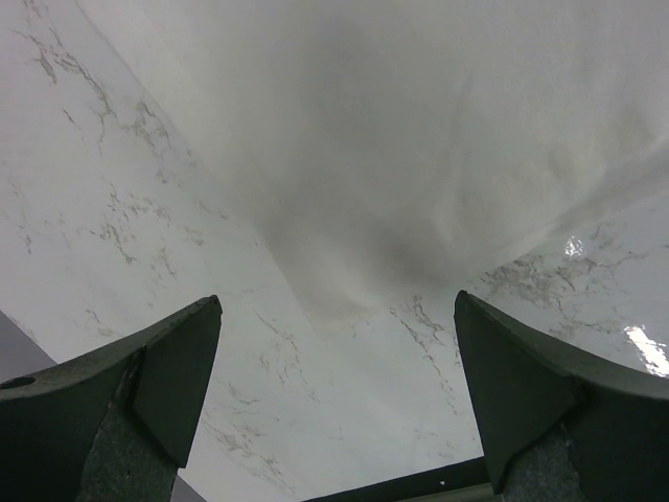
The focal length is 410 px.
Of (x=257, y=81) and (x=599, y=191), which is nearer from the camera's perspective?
(x=599, y=191)

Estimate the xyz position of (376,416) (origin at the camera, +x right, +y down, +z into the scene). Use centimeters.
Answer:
(1.9, 8.7, 21.7)

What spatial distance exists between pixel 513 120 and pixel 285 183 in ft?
0.289

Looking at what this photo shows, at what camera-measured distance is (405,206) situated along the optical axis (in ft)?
0.511

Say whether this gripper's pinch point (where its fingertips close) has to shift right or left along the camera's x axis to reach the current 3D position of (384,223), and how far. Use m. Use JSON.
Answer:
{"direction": "right", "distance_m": 0.019}

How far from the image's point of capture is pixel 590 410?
6.9cm

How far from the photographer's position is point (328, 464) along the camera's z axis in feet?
0.834

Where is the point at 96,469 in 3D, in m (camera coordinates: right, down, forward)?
(-0.045, 0.040, 0.074)

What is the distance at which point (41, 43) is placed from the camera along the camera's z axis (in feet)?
0.588

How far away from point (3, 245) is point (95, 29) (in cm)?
17.9

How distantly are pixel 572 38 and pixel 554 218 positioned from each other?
0.055m

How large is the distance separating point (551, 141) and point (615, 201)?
1.12 inches

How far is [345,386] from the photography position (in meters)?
0.215

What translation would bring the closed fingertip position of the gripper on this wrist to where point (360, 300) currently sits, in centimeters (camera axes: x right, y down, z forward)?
(1.0, 0.3, 3.5)

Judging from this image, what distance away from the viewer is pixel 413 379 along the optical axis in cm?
19.6

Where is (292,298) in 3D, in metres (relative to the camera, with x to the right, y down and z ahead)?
(-0.023, 0.022, 0.199)

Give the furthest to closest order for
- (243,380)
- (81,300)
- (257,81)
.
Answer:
(81,300) → (243,380) → (257,81)

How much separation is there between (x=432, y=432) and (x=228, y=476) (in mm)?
183

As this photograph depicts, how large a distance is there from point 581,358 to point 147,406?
0.317ft

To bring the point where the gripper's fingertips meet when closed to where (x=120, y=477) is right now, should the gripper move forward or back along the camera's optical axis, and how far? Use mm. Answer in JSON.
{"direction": "back", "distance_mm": 67}

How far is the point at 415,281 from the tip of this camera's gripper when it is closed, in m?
0.039

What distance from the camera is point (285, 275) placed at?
19.3 cm

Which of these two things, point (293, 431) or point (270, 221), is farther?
point (293, 431)

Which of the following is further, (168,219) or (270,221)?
(168,219)

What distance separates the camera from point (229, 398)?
25.8 cm

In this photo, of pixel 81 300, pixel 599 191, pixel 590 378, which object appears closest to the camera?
pixel 590 378

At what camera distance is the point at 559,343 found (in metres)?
0.096
